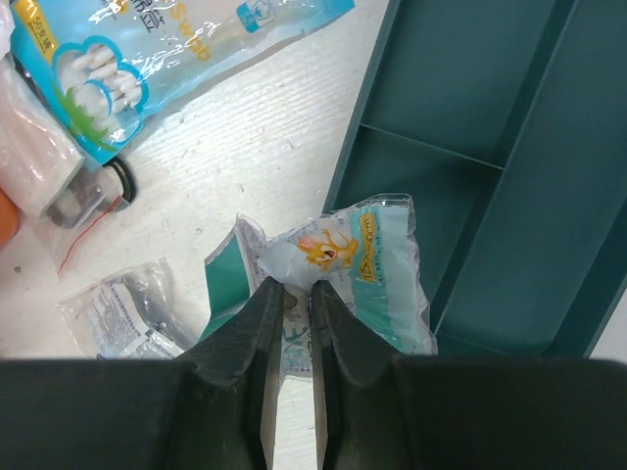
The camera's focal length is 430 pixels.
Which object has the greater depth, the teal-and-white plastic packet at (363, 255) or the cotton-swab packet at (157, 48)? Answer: The cotton-swab packet.
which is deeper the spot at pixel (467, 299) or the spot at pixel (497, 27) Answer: The spot at pixel (467, 299).
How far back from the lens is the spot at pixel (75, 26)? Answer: 21.7 cm.
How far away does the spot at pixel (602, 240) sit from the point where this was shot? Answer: 23.4 cm.
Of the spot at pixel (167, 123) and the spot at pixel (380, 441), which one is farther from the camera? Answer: The spot at pixel (167, 123).
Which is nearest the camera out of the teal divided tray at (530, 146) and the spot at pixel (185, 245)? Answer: The teal divided tray at (530, 146).
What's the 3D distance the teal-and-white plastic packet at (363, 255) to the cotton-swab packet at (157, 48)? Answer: 16.1 cm.
